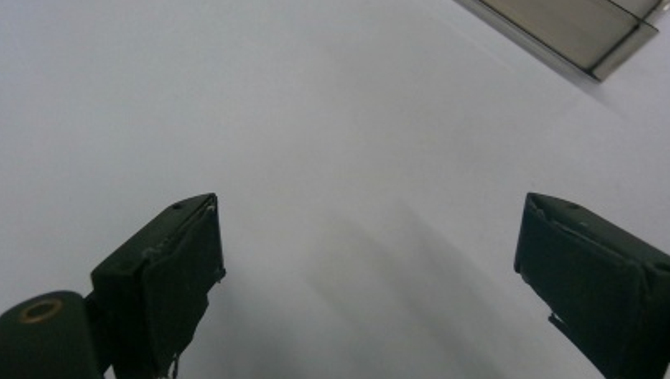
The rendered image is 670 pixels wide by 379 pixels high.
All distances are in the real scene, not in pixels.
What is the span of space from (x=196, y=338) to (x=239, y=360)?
1.7 cm

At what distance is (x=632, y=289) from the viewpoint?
0.06m

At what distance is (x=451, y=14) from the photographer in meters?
0.17

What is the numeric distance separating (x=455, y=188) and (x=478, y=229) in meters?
0.02

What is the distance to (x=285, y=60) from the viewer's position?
16.2 centimetres

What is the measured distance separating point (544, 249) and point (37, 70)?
0.21 m

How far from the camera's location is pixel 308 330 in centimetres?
12.7

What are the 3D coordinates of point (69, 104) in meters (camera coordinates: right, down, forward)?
(-0.116, -0.037, 0.156)

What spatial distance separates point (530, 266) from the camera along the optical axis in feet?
0.28

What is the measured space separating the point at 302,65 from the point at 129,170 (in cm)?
8.6

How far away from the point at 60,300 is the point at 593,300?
0.10 metres

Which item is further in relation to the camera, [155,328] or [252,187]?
[252,187]

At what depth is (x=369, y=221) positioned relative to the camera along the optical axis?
0.14m

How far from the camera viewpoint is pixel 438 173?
142 mm

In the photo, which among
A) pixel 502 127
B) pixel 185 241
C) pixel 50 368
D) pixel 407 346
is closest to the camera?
pixel 50 368

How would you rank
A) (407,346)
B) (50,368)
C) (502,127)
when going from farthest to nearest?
(502,127) → (407,346) → (50,368)

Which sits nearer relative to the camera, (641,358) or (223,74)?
(641,358)

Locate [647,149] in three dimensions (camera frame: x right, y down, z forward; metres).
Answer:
(0.127, -0.016, 0.143)

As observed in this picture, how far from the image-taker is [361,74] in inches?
6.22

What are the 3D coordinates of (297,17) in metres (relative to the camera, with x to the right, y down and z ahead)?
(-0.018, -0.081, 0.169)

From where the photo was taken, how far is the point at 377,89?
155mm

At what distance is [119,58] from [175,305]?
0.14 m

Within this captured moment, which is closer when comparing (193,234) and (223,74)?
(193,234)
